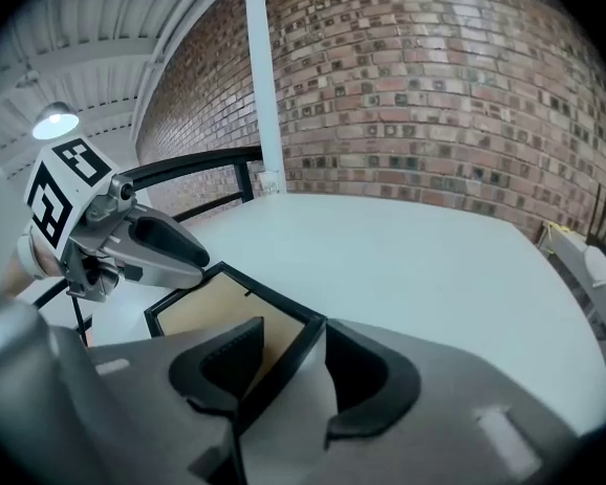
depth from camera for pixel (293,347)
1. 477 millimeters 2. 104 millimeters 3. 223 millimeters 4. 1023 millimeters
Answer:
2
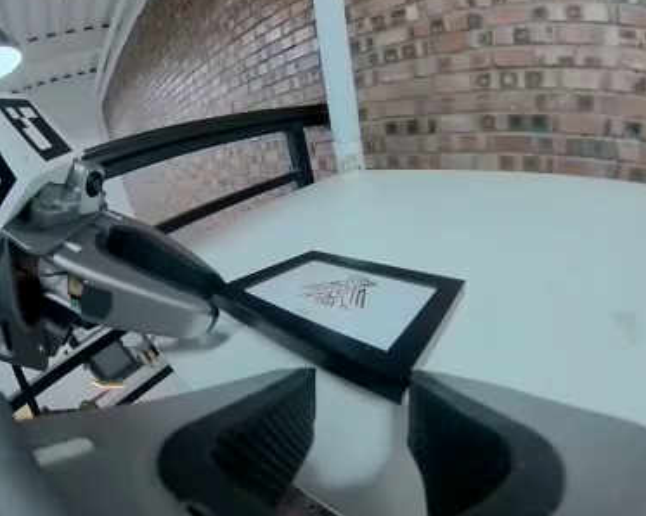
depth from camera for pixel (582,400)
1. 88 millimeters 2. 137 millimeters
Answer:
1
